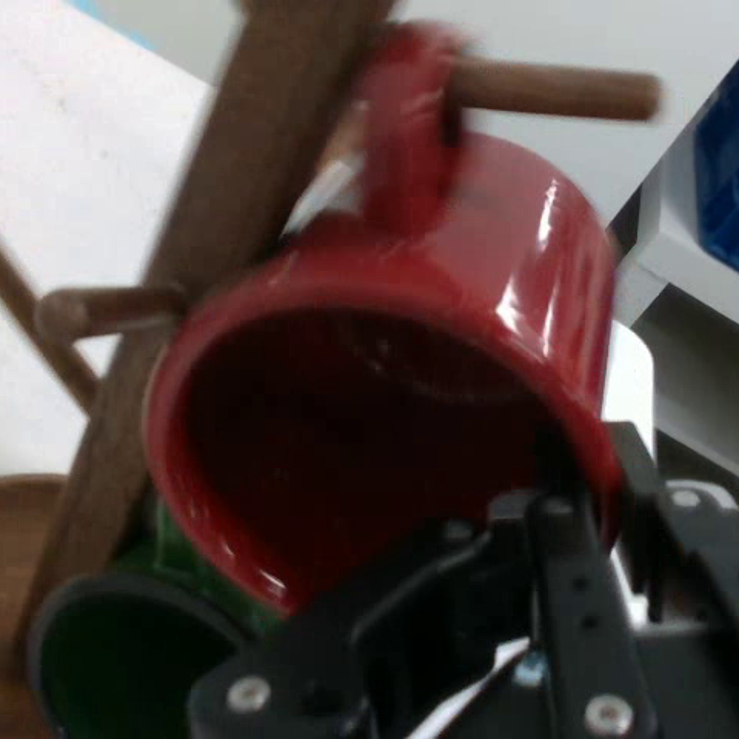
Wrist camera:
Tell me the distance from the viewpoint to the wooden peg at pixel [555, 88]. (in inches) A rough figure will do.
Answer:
6
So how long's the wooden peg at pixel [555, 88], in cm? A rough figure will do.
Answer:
4
